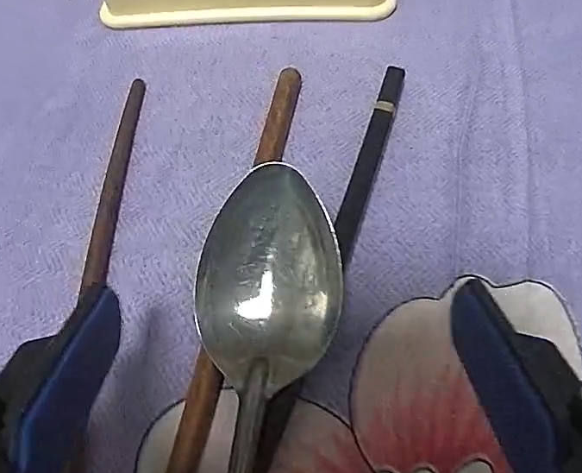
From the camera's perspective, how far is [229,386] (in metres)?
0.14

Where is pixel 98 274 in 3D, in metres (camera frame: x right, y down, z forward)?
(-0.057, 0.013, 0.150)

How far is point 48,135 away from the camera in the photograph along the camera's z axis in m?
0.18

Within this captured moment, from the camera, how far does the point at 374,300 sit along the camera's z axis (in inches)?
5.76

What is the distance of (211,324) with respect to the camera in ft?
0.40

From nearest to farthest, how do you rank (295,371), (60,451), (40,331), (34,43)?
(60,451)
(295,371)
(40,331)
(34,43)

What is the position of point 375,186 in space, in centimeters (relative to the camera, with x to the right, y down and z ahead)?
(2.7, -1.5, 16.6)

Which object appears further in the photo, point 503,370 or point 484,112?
point 484,112

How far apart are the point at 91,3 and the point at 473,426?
23.6cm

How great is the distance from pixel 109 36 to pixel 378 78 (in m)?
0.12

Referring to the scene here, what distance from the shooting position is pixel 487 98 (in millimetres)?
184

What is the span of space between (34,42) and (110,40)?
0.04 metres

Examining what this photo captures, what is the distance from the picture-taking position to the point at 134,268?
6.05 inches

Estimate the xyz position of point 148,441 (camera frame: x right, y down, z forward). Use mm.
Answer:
(-36, 54, 127)

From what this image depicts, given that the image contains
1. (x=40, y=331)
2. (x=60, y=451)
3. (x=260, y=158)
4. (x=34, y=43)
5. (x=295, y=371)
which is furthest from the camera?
(x=34, y=43)

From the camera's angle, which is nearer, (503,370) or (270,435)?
(503,370)

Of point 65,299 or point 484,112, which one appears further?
point 484,112

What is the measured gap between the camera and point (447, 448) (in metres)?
0.12

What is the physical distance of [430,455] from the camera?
0.405 feet

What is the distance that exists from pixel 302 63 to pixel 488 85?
7.3 centimetres

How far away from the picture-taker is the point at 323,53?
0.20 meters

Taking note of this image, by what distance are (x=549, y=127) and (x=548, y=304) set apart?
0.07 m

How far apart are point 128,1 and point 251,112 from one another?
8.3 centimetres
